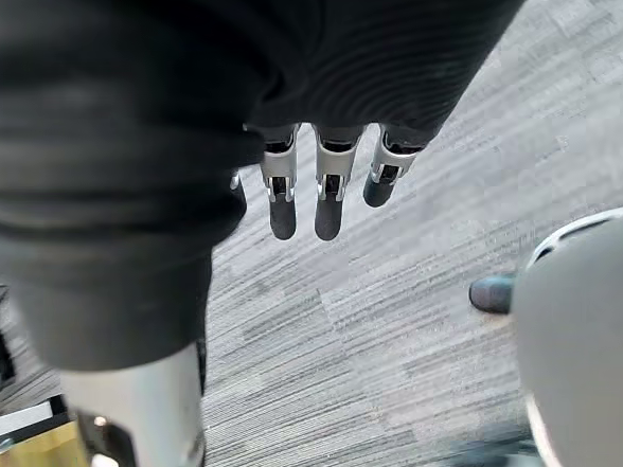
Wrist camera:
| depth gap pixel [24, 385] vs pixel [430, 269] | 16.4 inches |
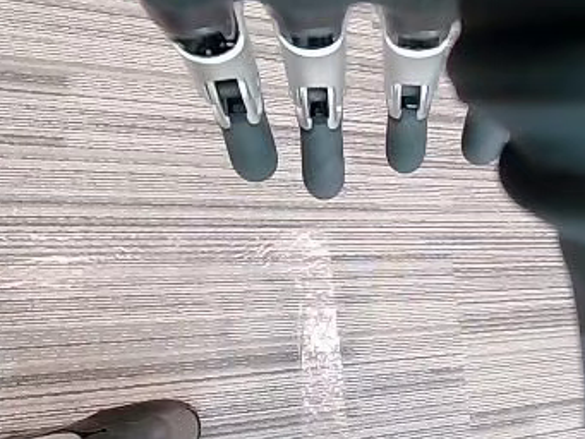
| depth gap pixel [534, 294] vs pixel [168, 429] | 5.8 inches |
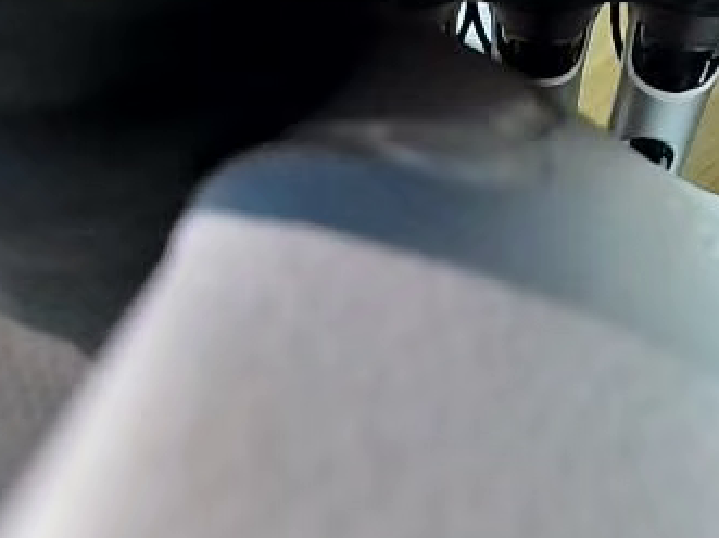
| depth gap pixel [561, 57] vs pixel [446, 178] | 1.4 inches |
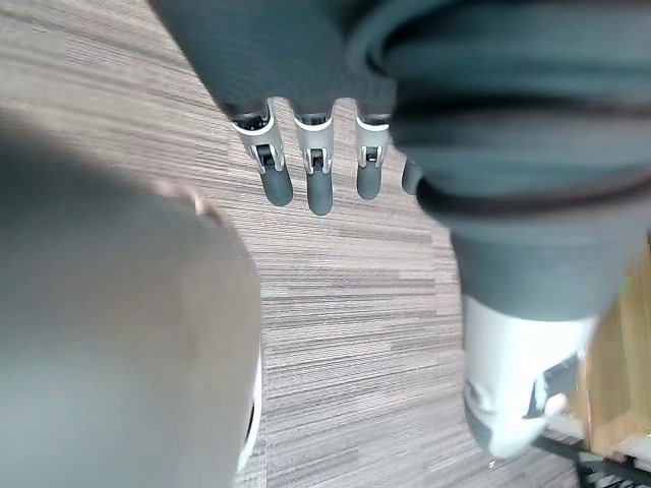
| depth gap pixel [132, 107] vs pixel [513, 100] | 17.8 inches |
